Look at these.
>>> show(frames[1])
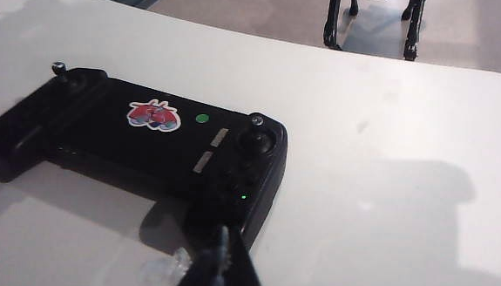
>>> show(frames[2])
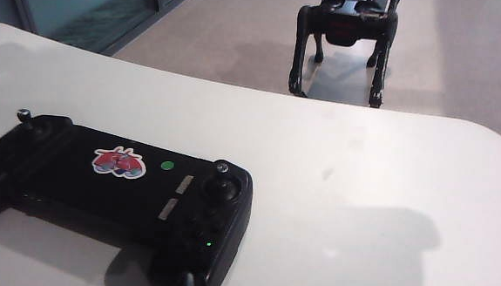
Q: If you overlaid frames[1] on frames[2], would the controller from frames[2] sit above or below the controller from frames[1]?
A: below
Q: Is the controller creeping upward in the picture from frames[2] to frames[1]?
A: yes
